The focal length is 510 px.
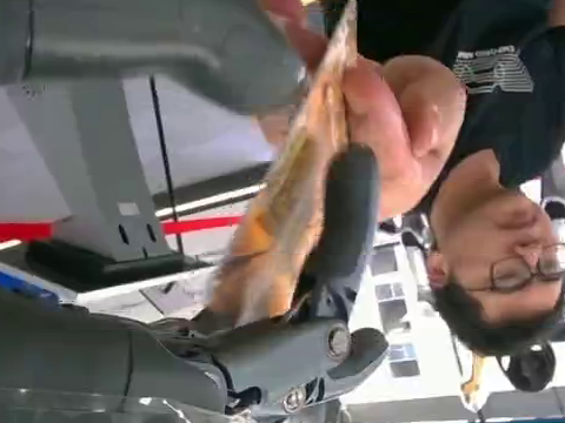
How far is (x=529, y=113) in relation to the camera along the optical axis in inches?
34.68

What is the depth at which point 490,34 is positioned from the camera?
0.818 m

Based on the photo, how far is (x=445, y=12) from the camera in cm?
79.3

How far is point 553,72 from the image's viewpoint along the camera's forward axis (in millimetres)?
898

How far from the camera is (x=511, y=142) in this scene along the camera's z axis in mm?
866

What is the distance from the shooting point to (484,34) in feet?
2.671

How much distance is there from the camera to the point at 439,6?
31.33 inches

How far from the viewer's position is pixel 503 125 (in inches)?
33.57

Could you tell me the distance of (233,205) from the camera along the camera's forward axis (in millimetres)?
5502
